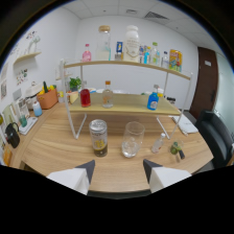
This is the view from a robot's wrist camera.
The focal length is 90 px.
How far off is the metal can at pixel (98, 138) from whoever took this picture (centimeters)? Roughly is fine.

approx. 27 centimeters

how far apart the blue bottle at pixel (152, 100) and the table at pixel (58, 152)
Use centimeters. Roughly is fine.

approx. 45 centimeters

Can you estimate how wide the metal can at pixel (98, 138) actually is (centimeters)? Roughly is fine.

approx. 5 centimeters

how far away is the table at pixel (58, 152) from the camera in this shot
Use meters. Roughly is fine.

approx. 0.32 meters

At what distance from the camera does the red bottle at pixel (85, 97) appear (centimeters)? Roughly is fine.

approx. 31 centimeters

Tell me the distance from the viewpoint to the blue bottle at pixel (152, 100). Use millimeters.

approx. 320 millimeters

